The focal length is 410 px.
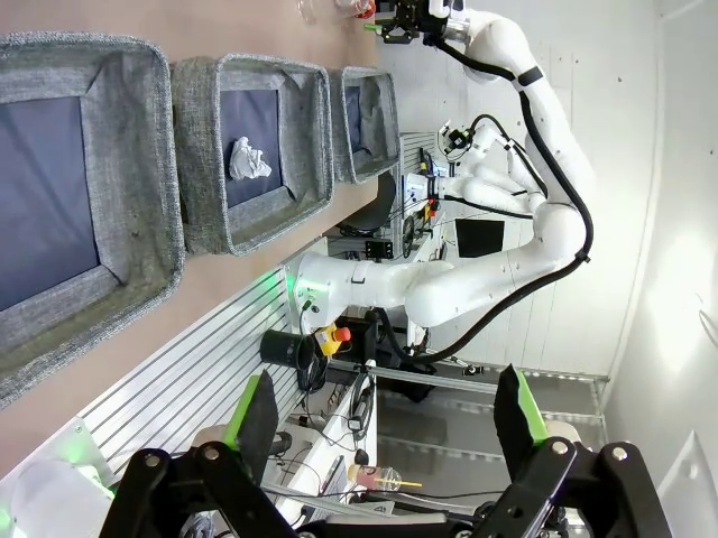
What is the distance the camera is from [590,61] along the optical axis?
2.648 metres

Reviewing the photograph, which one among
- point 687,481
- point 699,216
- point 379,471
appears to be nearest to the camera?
point 379,471

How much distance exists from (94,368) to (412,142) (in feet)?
7.457

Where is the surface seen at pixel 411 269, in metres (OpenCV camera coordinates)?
(0.114, -0.012, 0.964)

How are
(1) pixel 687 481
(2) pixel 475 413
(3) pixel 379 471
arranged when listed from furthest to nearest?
(2) pixel 475 413, (1) pixel 687 481, (3) pixel 379 471

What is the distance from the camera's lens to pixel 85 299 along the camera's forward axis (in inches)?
12.24

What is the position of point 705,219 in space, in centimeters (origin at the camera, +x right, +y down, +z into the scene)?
(228.6, -37.2, 201.1)

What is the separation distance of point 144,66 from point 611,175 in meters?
3.596

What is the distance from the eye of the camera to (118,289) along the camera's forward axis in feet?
1.127

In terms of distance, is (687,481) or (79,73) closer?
(79,73)

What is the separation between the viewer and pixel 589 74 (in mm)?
2699

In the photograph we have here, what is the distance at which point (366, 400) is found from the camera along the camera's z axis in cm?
130.6

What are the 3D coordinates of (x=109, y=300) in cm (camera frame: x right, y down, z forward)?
(-23.6, 2.4, 32.7)

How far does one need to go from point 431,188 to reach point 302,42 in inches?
62.19

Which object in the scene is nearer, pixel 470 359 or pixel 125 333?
pixel 125 333

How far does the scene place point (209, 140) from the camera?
366 millimetres

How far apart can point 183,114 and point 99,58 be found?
11.4cm

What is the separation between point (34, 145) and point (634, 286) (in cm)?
410.4

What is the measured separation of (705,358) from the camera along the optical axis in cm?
190.3

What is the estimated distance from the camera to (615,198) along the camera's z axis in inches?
118.66

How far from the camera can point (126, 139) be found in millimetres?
316

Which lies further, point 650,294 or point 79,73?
point 650,294

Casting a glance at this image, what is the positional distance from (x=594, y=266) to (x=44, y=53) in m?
3.893
